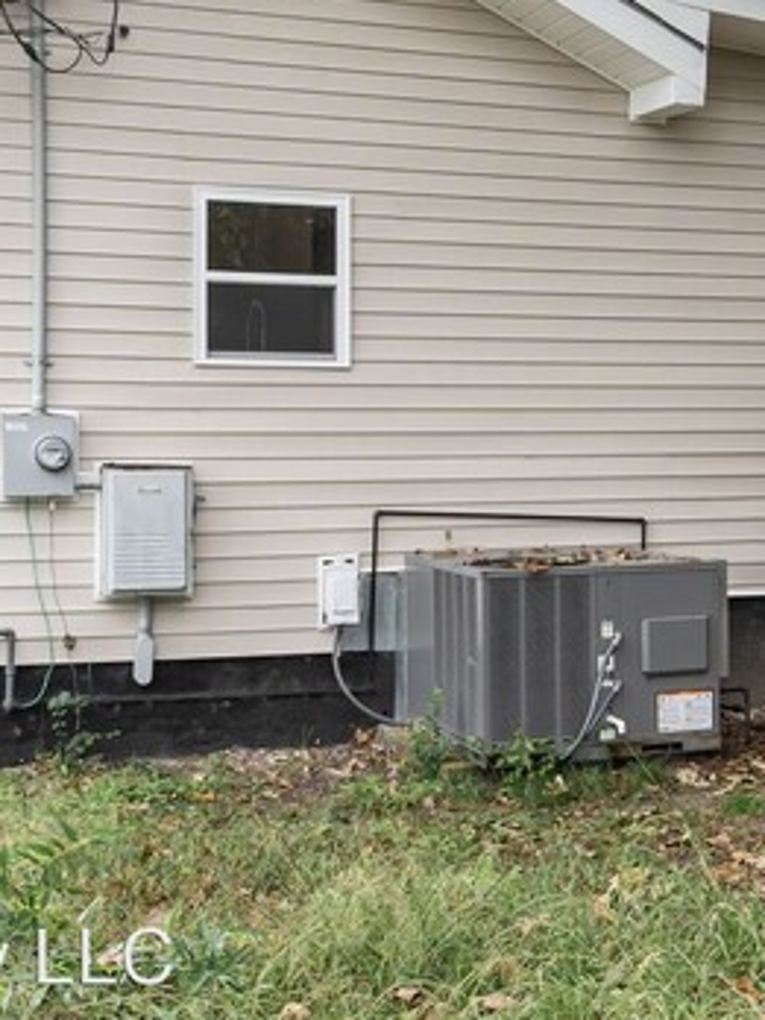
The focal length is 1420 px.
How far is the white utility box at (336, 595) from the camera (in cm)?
658.2
